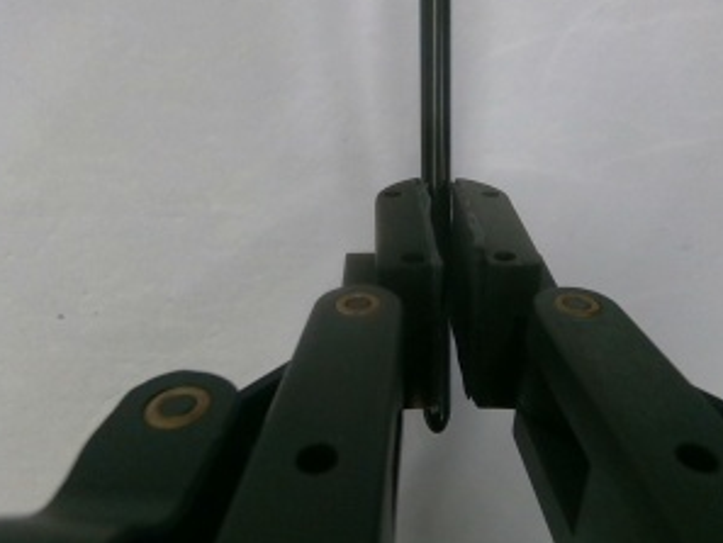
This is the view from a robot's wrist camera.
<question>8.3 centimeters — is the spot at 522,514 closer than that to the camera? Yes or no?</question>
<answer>no</answer>
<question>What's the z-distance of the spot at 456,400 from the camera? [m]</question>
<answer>about 0.119 meters</answer>
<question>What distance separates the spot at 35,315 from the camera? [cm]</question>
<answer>about 12.4 centimeters</answer>
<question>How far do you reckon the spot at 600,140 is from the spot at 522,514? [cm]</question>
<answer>about 8.9 centimeters</answer>
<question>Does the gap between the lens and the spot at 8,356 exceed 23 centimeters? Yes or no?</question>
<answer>no</answer>
